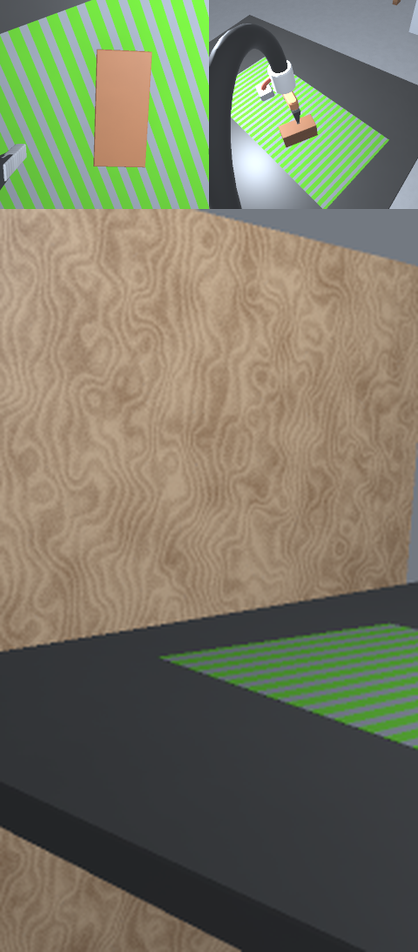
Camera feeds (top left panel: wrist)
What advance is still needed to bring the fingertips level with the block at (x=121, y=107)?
3.9 inches
